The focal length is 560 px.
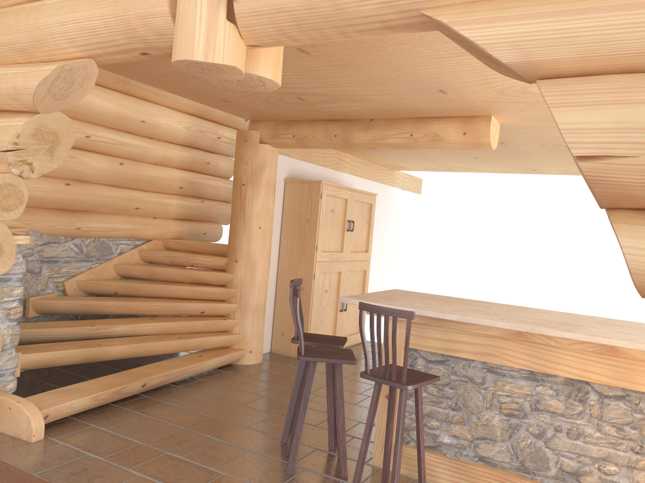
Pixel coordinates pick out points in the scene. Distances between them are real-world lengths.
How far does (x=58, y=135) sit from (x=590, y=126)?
3.70 meters

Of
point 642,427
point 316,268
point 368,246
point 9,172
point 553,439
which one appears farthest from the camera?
point 368,246

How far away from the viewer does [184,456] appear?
414cm

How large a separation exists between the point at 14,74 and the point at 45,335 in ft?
8.84

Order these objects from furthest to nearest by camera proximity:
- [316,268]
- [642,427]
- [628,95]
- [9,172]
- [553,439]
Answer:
[316,268] > [9,172] > [553,439] > [642,427] > [628,95]

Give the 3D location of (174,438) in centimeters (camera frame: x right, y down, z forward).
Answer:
(-118, 157, 445)

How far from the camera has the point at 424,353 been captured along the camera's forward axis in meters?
4.13

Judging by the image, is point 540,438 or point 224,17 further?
point 540,438

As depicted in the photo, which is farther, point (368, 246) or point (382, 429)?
point (368, 246)

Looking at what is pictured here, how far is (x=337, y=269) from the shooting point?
7.99m

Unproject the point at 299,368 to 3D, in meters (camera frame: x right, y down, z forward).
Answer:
(-0.19, 1.04, 4.56)

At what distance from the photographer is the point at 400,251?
1179cm

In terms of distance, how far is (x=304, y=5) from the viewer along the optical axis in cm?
273

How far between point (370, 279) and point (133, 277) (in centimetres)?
481

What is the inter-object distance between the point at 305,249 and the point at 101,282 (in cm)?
258

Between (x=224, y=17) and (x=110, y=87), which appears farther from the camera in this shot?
(x=110, y=87)

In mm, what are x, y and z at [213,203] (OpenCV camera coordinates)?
(-1617, -564, 8263)

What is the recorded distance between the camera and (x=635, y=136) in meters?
1.94

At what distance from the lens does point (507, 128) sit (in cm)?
611

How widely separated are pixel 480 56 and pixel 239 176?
4.75 metres

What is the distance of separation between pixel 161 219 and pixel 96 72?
12.4 feet

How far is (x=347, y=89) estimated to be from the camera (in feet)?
16.5

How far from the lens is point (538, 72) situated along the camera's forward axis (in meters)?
2.28
